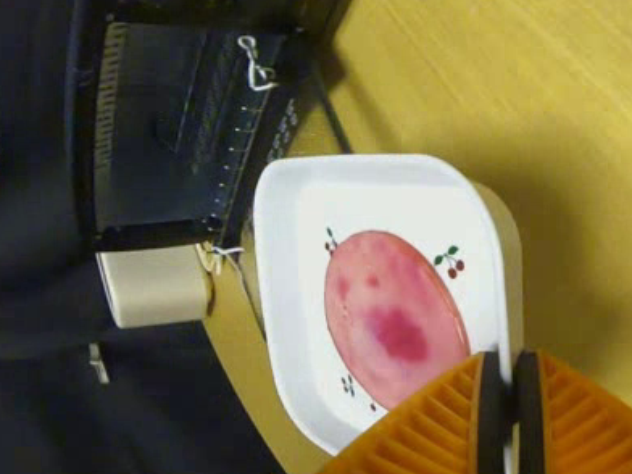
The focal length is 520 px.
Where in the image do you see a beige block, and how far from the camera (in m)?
(153,284), 0.724 m

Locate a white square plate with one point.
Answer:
(457, 205)

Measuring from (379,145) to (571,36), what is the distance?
0.137 metres

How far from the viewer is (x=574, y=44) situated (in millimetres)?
172

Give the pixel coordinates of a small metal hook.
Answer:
(255, 71)

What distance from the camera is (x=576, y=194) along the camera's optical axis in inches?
7.32

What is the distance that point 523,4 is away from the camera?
19.0 centimetres

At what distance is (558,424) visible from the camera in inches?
3.69

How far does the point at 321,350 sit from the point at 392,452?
16.0 centimetres

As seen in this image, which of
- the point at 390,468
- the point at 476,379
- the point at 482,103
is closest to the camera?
the point at 390,468

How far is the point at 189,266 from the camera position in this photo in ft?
2.430

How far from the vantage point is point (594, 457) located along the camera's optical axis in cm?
8.0

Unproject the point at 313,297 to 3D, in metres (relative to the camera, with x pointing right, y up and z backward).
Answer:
(-0.003, -0.033, -0.253)

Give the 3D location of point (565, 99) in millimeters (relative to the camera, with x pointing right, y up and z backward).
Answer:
(97, 62, -181)

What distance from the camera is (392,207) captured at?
192 mm

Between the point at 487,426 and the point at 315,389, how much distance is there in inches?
6.87

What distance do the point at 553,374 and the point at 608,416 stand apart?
2.5cm

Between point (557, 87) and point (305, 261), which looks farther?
point (305, 261)

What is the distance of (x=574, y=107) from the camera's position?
178 mm

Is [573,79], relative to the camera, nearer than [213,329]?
Yes
